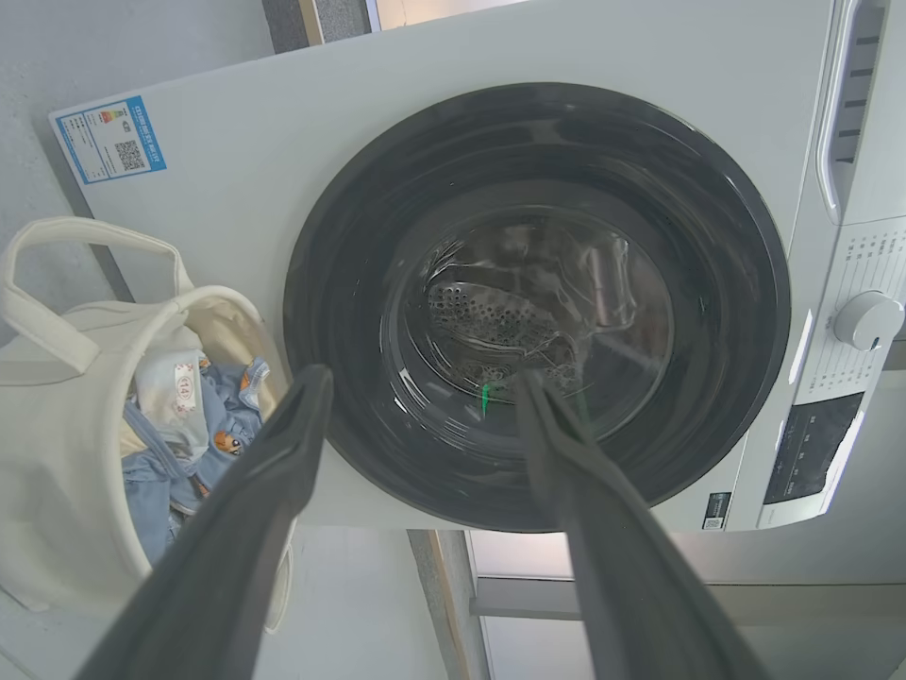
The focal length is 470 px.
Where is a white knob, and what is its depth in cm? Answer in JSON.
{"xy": [868, 319], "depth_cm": 42.4}
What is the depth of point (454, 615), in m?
1.813
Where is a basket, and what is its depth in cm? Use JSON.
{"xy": [25, 453], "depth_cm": 31.0}
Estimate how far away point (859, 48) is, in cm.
33.3
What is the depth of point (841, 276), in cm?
42.0
